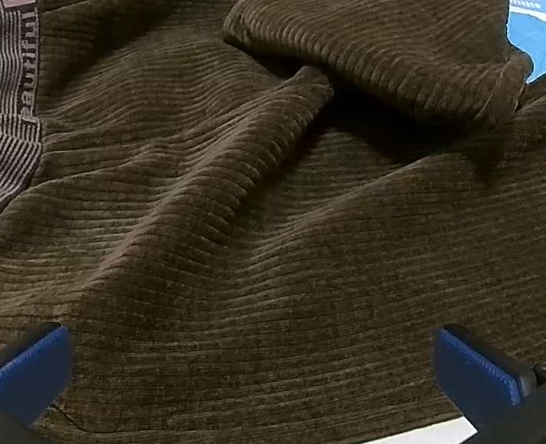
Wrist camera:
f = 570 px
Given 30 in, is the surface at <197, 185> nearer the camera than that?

Yep

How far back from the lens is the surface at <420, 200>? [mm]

Around 362 mm

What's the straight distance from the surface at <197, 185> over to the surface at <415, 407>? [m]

Around 0.186 m

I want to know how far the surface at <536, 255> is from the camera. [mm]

Around 351 mm

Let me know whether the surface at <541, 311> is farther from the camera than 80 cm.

Nope

